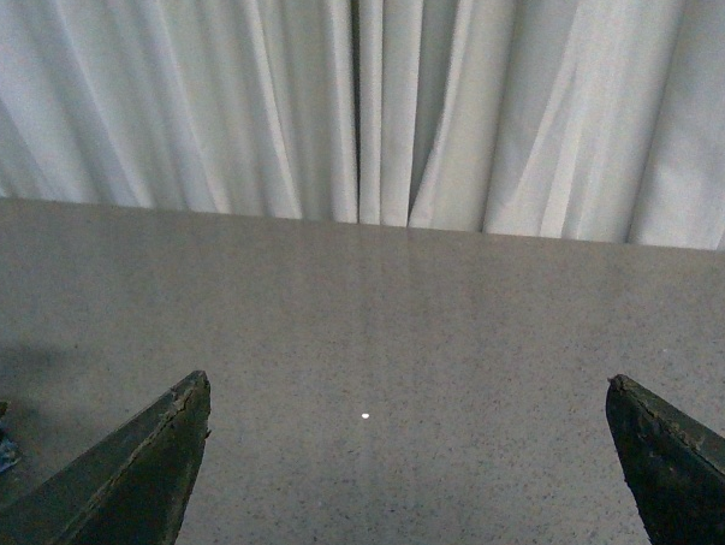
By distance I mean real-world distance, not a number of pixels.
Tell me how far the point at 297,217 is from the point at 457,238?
243 mm

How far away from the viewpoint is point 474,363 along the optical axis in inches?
17.24

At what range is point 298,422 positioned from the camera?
0.39 m

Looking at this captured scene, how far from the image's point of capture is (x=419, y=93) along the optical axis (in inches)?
22.55

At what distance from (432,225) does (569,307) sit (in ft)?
0.76

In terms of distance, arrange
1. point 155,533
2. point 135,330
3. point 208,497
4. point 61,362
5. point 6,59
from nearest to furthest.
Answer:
point 155,533
point 208,497
point 61,362
point 135,330
point 6,59

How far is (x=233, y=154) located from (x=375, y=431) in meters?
0.49

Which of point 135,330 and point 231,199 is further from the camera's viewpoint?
point 231,199

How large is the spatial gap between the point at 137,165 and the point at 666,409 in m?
0.81

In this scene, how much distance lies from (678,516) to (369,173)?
0.59 m

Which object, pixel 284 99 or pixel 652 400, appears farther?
pixel 284 99

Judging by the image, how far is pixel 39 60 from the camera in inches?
27.98

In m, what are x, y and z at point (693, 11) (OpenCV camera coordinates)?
(0.330, -0.261, 0.473)

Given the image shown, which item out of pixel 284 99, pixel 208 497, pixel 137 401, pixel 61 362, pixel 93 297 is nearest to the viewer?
pixel 208 497

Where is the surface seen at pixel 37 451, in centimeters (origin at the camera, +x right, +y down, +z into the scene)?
(-25.5, 14.1, 37.3)

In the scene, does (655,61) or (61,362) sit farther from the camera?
(655,61)

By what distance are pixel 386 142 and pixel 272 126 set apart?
0.16 metres

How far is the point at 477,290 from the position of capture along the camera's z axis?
1.770ft

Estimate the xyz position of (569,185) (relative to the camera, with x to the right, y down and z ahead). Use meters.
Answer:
(0.255, -0.107, 0.586)

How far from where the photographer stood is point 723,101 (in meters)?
0.48

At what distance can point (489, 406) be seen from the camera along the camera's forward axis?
393 millimetres

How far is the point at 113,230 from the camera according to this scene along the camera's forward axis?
712 millimetres

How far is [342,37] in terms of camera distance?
21.78 inches
